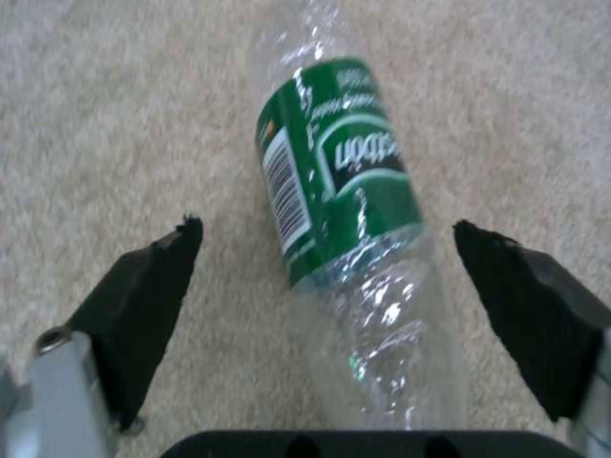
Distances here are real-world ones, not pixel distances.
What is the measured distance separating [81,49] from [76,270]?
10.7 centimetres

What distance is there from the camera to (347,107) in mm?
110

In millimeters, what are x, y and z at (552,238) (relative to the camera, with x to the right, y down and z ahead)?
(152, 4, 188)

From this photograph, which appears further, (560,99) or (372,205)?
(560,99)

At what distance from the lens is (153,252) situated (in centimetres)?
9.2

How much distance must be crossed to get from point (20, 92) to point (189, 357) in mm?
146

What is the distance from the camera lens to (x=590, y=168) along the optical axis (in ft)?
0.70

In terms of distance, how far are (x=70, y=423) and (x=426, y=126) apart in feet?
0.68

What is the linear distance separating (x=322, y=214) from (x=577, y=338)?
71mm

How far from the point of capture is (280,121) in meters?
0.11

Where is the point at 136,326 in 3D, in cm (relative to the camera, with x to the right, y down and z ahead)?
(-4.2, 1.8, 7.8)

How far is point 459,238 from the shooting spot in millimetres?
123

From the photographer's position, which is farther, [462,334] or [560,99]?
[560,99]

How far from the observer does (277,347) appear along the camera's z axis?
143 mm

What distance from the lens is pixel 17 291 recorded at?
134mm

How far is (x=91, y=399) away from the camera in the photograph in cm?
6.1

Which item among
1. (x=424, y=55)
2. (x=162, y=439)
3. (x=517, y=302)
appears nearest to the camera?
(x=517, y=302)

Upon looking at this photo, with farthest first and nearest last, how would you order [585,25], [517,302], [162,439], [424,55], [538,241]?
1. [585,25]
2. [424,55]
3. [538,241]
4. [162,439]
5. [517,302]

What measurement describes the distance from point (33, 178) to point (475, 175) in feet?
0.81

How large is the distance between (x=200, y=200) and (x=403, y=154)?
0.12 metres

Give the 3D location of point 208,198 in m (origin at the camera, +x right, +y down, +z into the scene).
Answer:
(-0.051, -0.013, 0.163)

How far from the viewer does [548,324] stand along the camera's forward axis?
3.20 inches

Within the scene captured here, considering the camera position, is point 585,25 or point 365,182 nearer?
point 365,182
